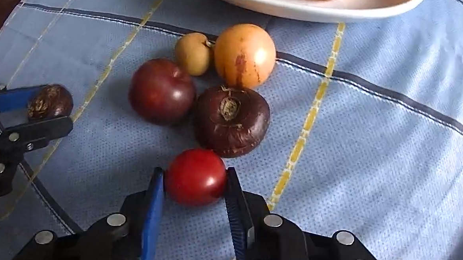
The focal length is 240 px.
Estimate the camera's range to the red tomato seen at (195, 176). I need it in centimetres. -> Roughly 11.0 centimetres.
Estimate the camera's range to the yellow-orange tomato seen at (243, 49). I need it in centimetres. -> Roughly 13.0 centimetres.
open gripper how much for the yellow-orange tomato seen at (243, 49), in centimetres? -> Roughly 3.6 centimetres.
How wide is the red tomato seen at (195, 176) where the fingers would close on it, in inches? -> Roughly 1.1 inches.
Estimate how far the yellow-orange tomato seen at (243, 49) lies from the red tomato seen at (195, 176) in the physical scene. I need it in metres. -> Roughly 0.073 metres.
